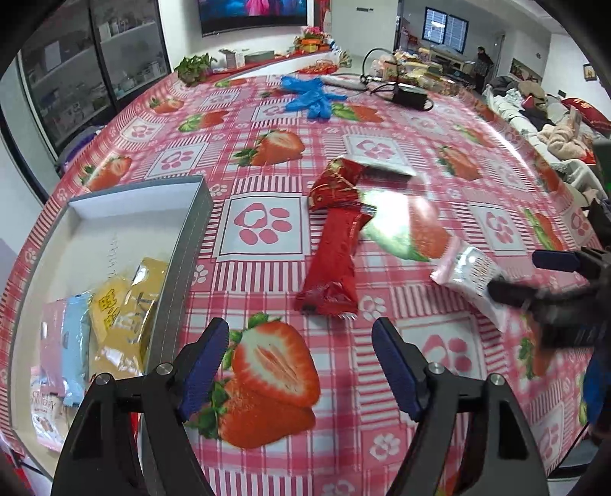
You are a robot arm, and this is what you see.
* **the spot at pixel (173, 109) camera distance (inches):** 14.6
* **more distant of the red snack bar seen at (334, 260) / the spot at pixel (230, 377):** red snack bar seen at (334, 260)
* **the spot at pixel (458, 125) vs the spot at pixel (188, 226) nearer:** spot at pixel (188, 226)
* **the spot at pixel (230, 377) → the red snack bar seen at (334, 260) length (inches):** 3.9
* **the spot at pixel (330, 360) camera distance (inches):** 5.2
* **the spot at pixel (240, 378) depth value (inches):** 4.9
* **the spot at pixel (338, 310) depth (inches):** 5.5
